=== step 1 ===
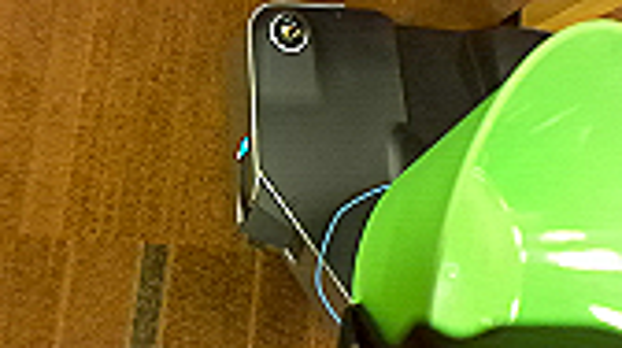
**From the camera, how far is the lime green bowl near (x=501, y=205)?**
approximately 17.5 cm

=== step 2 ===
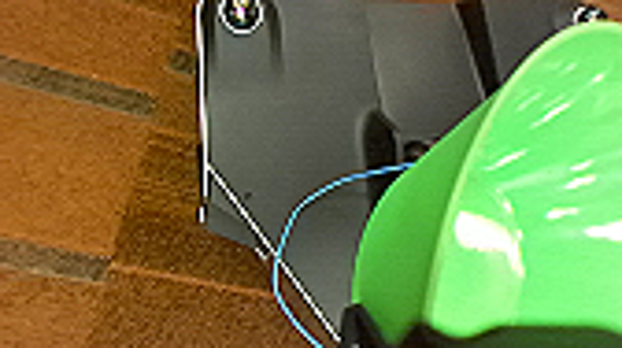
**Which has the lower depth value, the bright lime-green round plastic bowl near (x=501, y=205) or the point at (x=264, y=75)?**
the bright lime-green round plastic bowl near (x=501, y=205)

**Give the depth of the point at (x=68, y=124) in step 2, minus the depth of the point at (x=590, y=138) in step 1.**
50.2 cm

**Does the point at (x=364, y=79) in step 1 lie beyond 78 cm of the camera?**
no

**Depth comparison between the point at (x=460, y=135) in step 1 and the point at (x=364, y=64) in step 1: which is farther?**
the point at (x=364, y=64) in step 1

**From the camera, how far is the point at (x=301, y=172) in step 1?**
approximately 43.6 cm

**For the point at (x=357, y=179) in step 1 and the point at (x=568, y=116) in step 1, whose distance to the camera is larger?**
the point at (x=357, y=179) in step 1

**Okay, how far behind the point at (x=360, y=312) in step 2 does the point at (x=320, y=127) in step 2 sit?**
approximately 31.8 cm

